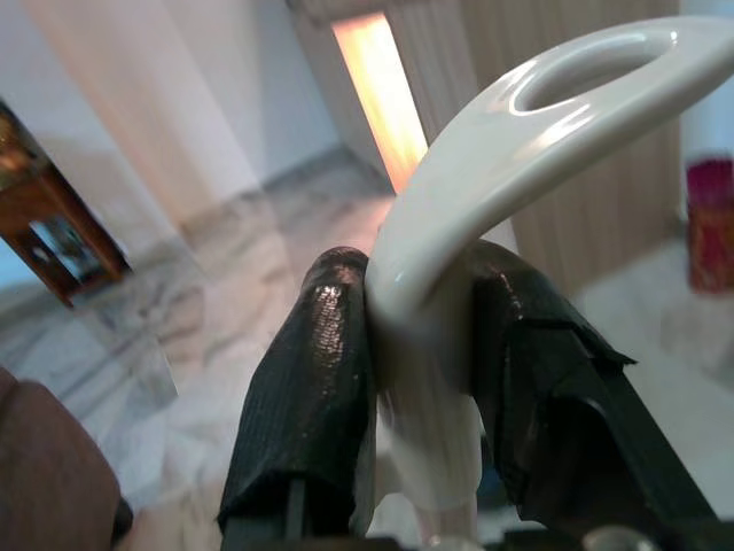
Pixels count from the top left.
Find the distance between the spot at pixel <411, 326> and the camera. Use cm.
around 7.1 cm
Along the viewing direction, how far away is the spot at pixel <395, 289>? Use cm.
around 6.8 cm
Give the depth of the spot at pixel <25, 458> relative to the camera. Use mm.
around 879 mm
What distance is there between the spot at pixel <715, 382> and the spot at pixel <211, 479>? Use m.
around 1.128 m
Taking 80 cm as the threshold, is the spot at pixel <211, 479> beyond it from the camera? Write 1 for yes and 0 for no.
1
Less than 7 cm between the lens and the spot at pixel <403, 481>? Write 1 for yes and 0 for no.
0
